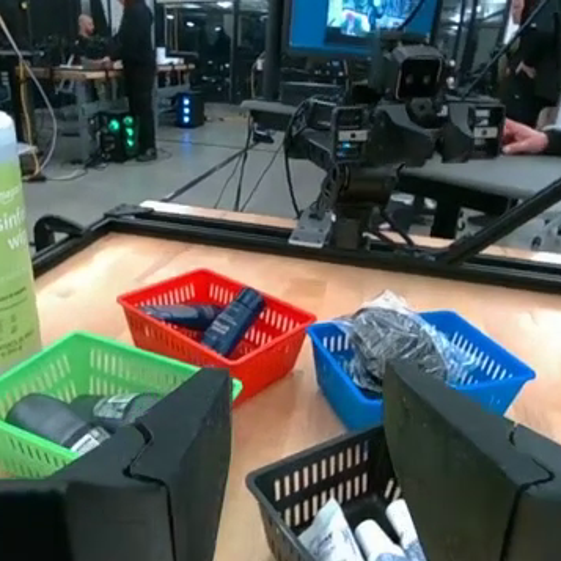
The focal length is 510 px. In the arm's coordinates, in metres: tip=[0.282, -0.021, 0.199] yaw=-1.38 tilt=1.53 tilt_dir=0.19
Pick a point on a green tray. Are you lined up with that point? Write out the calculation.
Green tray: at (51, 366)
Spot straight below the gripper: below the image
Gap right in the image: about -0.162 m
Gap up in the image: about 0.251 m
Image right, in the arm's axes = (cos(yaw), sin(yaw)) = (cos(-1.38), sin(-1.38)) = (0.190, -0.982)
Image up, in the arm's axes = (-sin(yaw), cos(yaw)) = (0.982, 0.190)
Move = gap right * image right + gap up * image up = -0.162 * (0.190, -0.982) + 0.251 * (0.982, 0.190) = (0.216, 0.207) m
New position = tip + move = (0.282, -0.021) + (0.216, 0.207) = (0.498, 0.186) m
Length of the move = sqrt(0.216^2 + 0.207^2) = 0.299 m
Lined up (within 0.02 m)? 0.299 >= 0.02, so no
